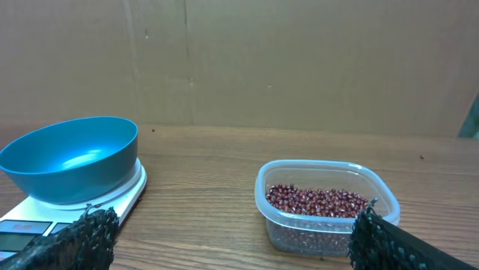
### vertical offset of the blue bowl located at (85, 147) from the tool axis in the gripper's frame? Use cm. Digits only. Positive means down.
+12.0

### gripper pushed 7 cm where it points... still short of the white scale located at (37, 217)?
yes

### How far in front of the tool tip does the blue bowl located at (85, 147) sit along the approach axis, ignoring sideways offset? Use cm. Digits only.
29.0

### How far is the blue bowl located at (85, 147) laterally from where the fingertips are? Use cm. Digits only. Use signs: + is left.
+26.0

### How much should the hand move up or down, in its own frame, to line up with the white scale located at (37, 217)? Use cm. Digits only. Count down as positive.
+15.8

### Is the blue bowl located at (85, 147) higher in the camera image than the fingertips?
yes

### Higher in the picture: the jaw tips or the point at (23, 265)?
the jaw tips

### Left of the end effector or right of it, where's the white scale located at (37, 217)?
left

